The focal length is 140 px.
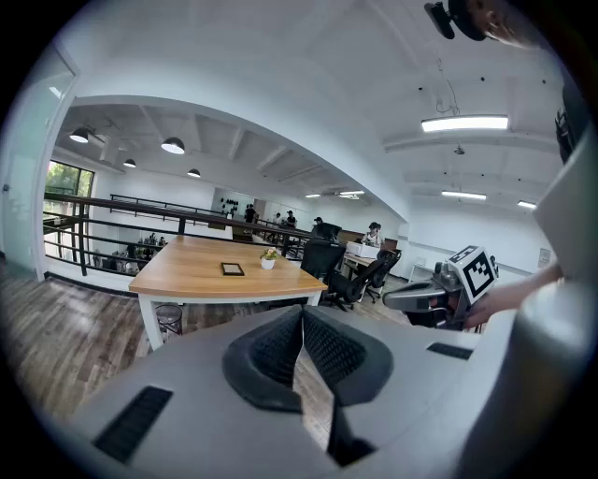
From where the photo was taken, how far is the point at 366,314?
1890mm

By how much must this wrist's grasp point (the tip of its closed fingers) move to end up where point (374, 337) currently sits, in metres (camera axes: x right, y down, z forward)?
(0.028, -0.006, -0.056)

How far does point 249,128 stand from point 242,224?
1206 millimetres

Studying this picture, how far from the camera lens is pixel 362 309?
2.039 metres

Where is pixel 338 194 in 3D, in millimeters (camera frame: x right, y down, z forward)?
(1522, -1699, 5211)

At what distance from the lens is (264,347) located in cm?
6.7

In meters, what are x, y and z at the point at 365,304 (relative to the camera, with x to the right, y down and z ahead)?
(1.172, 1.175, 2.218)

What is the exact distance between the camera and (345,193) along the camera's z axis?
5103 millimetres

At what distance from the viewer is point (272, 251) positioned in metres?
0.914

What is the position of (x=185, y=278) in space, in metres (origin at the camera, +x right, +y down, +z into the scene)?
(-0.505, 0.179, 0.513)

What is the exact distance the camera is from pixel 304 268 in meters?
1.269

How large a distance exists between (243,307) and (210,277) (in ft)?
3.702

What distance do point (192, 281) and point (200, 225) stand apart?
21.075 ft

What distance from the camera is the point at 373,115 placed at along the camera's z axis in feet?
6.521

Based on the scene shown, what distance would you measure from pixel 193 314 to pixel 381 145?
449.0cm

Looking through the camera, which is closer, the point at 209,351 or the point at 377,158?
the point at 209,351

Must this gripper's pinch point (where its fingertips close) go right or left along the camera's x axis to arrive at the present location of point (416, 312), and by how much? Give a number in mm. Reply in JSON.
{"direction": "right", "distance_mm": 182}

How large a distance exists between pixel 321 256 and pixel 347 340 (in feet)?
4.105

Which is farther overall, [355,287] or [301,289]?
[355,287]

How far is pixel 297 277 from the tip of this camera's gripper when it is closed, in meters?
0.826

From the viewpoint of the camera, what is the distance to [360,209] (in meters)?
5.556

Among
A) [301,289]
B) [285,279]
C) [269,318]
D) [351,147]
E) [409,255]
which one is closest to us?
[269,318]

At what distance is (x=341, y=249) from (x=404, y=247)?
14.739 ft

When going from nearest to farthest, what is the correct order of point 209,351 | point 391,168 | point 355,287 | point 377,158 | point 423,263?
1. point 209,351
2. point 355,287
3. point 377,158
4. point 391,168
5. point 423,263

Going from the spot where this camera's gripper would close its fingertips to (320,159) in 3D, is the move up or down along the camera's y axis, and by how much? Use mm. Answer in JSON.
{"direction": "up", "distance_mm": 1250}

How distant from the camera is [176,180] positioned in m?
4.212

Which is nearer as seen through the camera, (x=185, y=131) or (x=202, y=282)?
(x=202, y=282)
